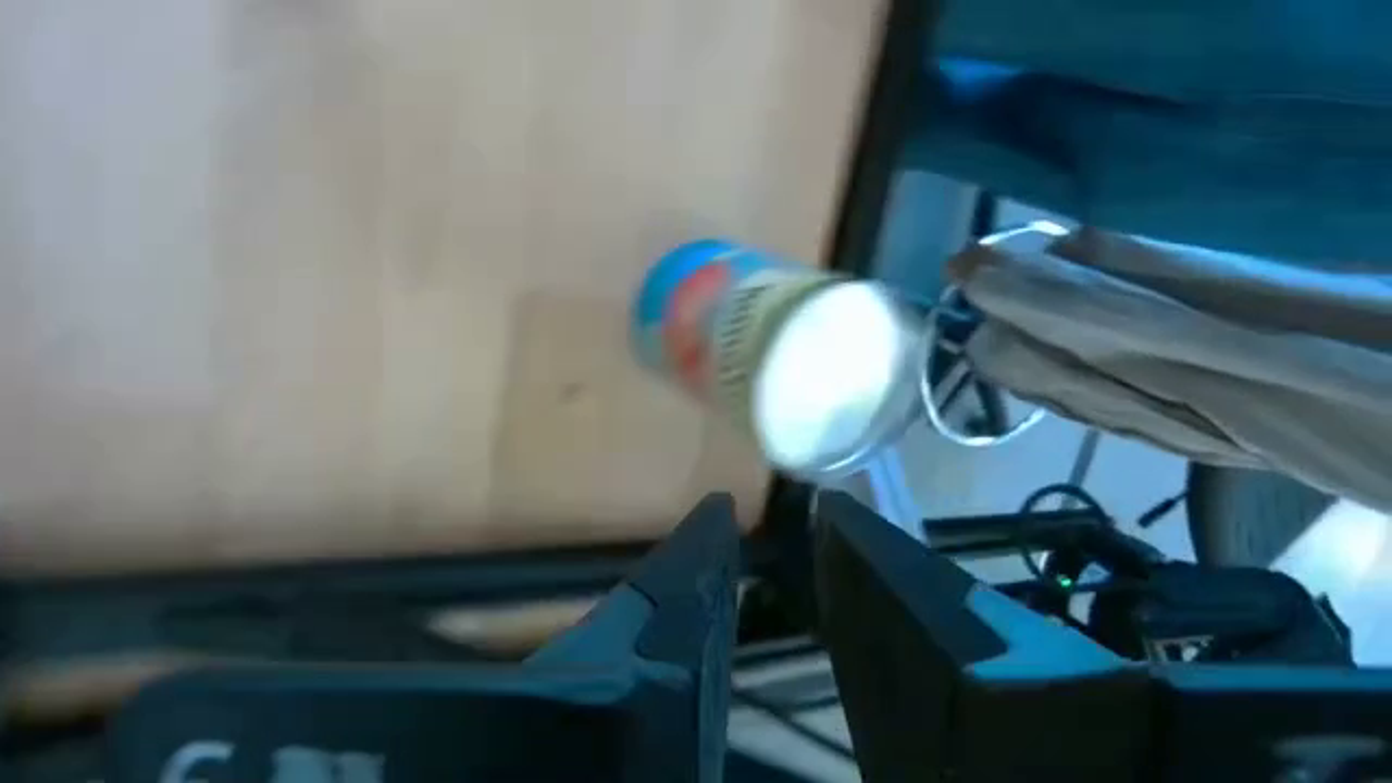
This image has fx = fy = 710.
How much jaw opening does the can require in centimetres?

Approximately 5.6 centimeters.

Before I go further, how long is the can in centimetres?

Looks like 11.4 centimeters.

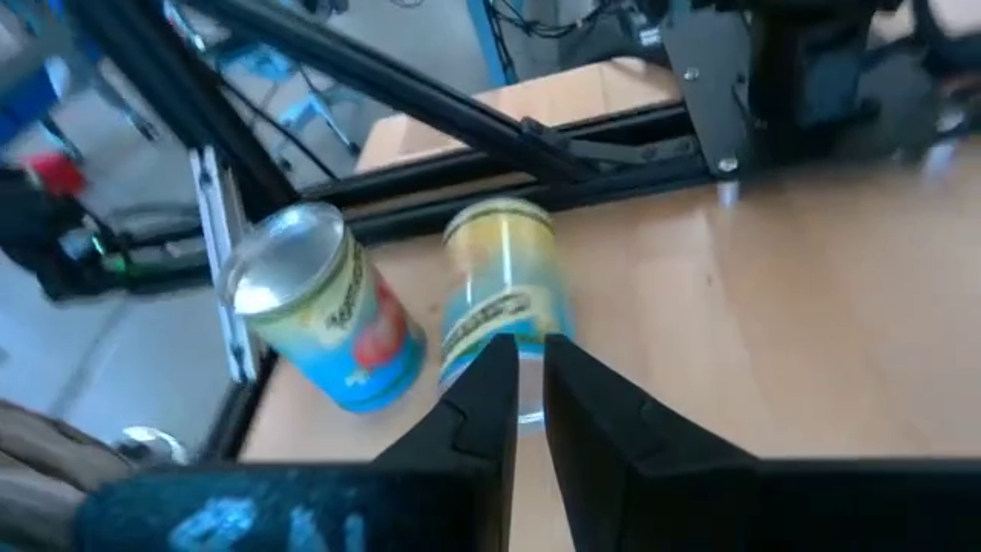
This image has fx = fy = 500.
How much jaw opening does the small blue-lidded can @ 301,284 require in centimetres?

Approximately 6.1 centimeters.

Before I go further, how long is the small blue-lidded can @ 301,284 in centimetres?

Looks like 11.6 centimeters.

